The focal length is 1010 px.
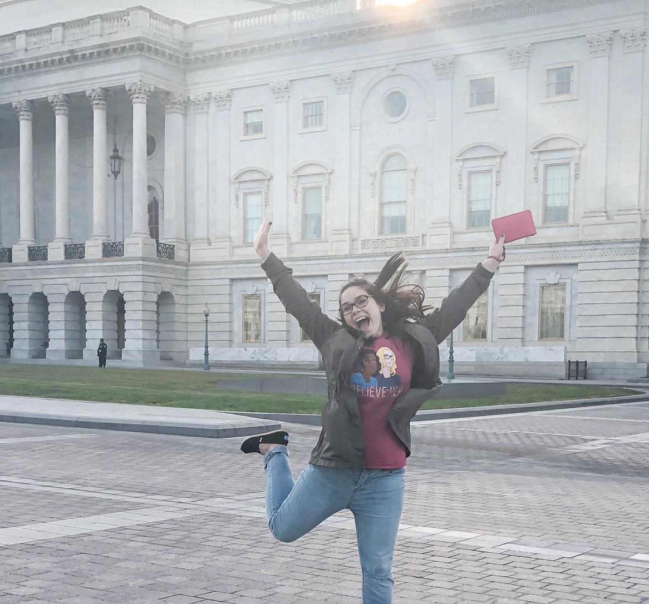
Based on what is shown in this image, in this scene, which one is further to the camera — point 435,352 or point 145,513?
point 145,513

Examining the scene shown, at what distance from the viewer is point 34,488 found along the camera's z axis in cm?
1041

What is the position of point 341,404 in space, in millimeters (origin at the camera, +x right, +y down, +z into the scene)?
(75, 463, 4589)

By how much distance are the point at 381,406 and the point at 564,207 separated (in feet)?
135

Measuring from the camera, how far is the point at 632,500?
10570 mm

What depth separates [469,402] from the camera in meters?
22.0

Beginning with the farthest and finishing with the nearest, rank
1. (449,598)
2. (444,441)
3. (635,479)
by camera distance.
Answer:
(444,441)
(635,479)
(449,598)

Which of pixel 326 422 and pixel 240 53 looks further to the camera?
pixel 240 53

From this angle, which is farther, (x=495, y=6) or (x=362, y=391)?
(x=495, y=6)

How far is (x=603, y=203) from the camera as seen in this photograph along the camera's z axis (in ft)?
140

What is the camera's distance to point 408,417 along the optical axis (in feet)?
15.5

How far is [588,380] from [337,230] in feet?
48.8

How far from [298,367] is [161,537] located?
3310 cm

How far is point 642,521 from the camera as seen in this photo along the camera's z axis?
30.6 ft

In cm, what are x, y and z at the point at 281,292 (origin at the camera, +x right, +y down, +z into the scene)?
(-22, -5, 526)

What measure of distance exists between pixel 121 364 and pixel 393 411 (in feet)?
153

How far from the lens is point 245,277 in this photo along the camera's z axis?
52154 mm

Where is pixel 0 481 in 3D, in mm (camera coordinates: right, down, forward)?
(-3490, 1940, 10818)

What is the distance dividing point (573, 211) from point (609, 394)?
17423 mm

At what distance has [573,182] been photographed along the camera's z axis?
43731 mm

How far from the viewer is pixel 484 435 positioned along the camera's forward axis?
1681 cm

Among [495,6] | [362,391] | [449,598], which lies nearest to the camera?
[362,391]

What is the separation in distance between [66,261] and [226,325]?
31.2ft
